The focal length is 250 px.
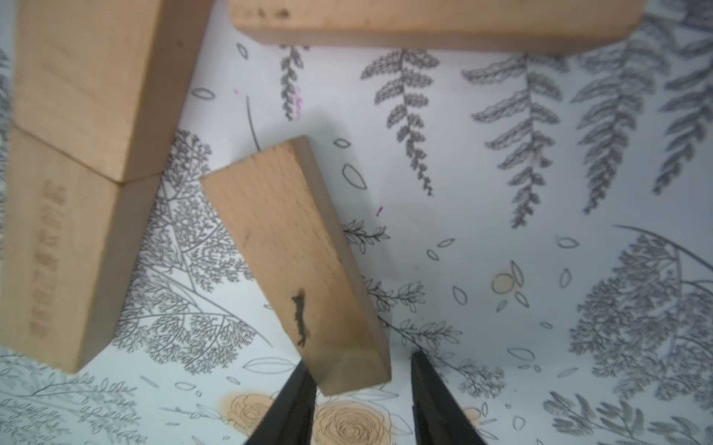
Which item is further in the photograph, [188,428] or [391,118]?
[188,428]

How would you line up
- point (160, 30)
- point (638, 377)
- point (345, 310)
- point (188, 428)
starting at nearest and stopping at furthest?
point (160, 30) → point (345, 310) → point (638, 377) → point (188, 428)

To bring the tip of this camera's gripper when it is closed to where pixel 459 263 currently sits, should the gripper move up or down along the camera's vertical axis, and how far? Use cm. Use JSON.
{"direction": "up", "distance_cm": 3.9}

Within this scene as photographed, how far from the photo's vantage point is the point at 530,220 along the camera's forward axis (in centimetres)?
7.5

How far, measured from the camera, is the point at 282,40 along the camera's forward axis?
0.183 ft

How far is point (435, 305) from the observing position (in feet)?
0.285

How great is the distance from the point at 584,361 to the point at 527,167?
0.078 m

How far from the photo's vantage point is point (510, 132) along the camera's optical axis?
0.066 meters

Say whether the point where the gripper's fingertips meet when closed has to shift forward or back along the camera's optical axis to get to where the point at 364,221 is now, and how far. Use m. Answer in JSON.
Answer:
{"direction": "back", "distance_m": 0.019}

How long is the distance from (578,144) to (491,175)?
0.076 ft

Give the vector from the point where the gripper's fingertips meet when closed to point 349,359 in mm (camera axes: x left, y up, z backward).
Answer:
(4, 12, 19)

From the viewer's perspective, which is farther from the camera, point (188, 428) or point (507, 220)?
point (188, 428)

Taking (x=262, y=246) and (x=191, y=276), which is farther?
(x=191, y=276)

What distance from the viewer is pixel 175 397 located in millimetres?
109

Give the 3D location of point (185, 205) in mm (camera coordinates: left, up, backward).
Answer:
(53, 5, -76)

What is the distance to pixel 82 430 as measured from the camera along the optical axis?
4.72 inches

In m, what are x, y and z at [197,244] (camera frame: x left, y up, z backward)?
(0.053, -0.006, -0.081)

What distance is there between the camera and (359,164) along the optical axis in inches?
2.76

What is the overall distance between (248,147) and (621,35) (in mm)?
84

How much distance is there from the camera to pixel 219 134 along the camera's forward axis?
6.8cm

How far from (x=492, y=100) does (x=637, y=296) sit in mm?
81

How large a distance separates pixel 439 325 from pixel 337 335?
1.55 inches

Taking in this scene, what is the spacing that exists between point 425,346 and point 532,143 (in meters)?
0.072

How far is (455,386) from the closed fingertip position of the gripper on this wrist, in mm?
40

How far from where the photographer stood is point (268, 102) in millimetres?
65

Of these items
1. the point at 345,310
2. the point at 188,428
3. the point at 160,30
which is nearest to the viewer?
the point at 160,30

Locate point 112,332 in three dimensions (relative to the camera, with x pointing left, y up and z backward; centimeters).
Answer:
(9.3, -3.8, -9.3)
